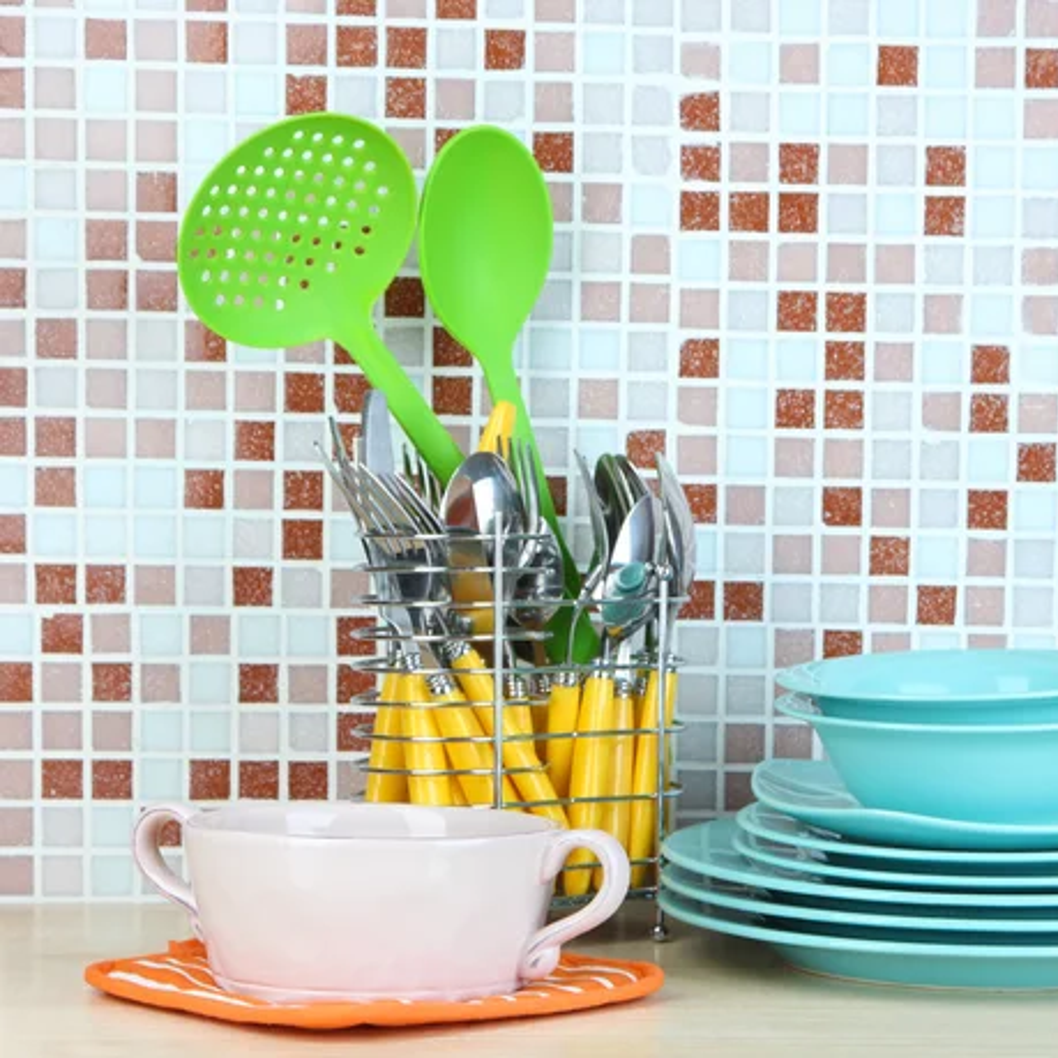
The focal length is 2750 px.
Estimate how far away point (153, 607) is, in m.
1.286
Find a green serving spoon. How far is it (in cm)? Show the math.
Pixel: (496, 286)
Edge pixels: (464, 134), (579, 660)
Apparent size = sqrt((579 - 464)**2 + (660 - 134)**2) = 538 px
True size ~ 24.5 cm
Depth = focal length * true size / apparent size = 2750 * 24.5 / 538 = 125.2 cm
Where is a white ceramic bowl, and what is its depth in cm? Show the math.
Pixel: (374, 897)
Edge pixels: (153, 883), (618, 907)
Apparent size = sqrt((618 - 153)**2 + (907 - 883)**2) = 466 px
True size ~ 17.1 cm
Depth = focal length * true size / apparent size = 2750 * 17.1 / 466 = 100.9 cm
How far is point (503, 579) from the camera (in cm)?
116.3
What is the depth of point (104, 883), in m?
1.282
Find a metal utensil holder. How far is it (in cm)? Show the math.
Pixel: (508, 678)
Edge pixels: (365, 563), (678, 794)
Apparent size = sqrt((678 - 365)**2 + (794 - 563)**2) = 389 px
True size ~ 16.5 cm
Depth = focal length * true size / apparent size = 2750 * 16.5 / 389 = 116.6 cm
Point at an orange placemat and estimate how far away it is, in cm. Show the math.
Pixel: (224, 1006)
Edge pixels: (86, 978), (658, 987)
Apparent size = sqrt((658 - 86)**2 + (987 - 978)**2) = 572 px
True size ~ 21.9 cm
Depth = focal length * true size / apparent size = 2750 * 21.9 / 572 = 105.3 cm
